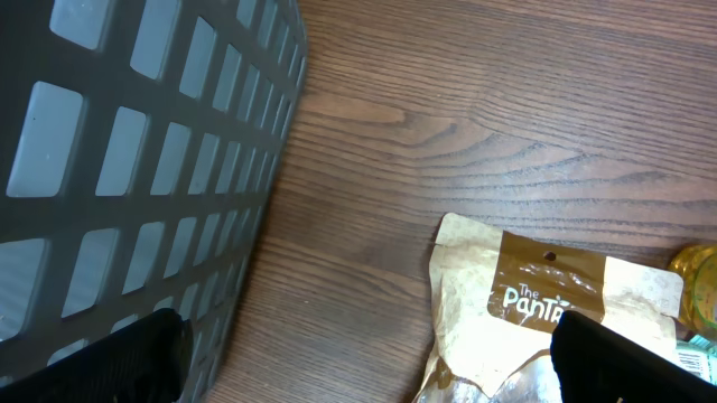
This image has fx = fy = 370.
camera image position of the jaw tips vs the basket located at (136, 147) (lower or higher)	lower
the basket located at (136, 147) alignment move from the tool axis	7.0 centimeters left and 3.8 centimeters up
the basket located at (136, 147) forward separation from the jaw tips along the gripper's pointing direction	3.9 centimeters
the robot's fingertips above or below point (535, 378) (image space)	above
